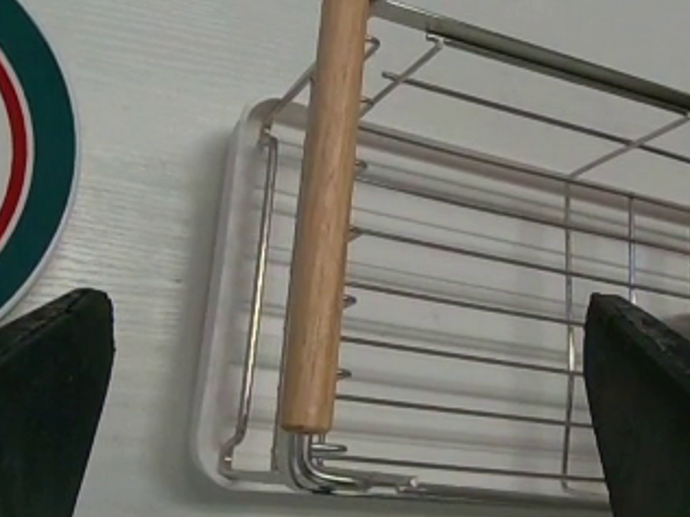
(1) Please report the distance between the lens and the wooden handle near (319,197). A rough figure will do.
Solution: 25 centimetres.
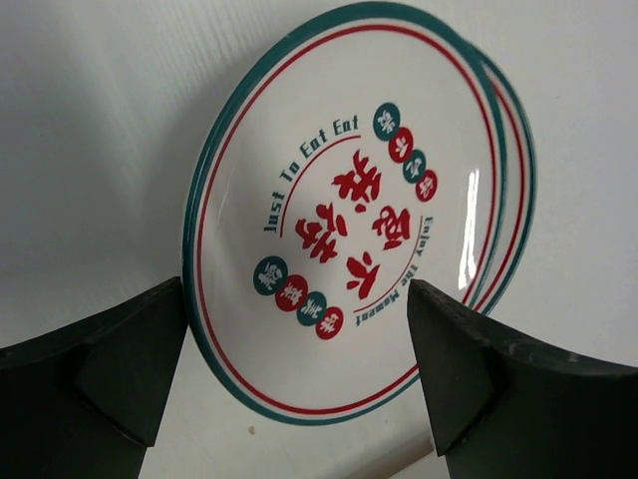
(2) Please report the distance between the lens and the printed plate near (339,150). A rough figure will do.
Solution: 19 centimetres.
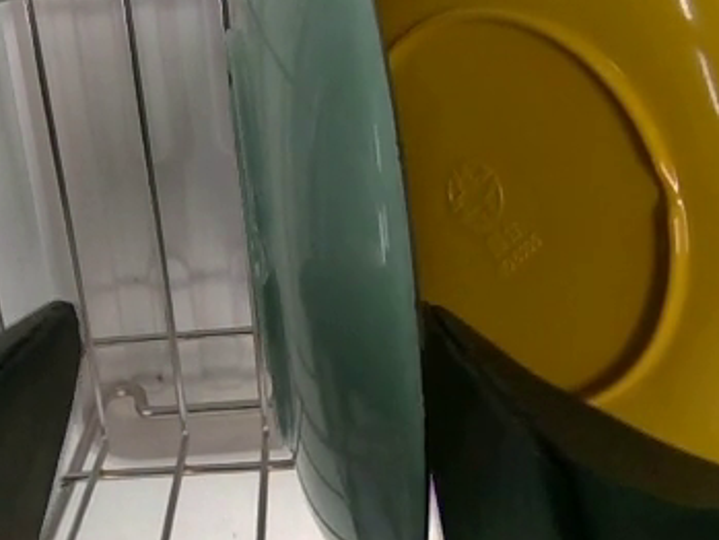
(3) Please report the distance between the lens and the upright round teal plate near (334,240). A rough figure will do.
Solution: 11 centimetres.
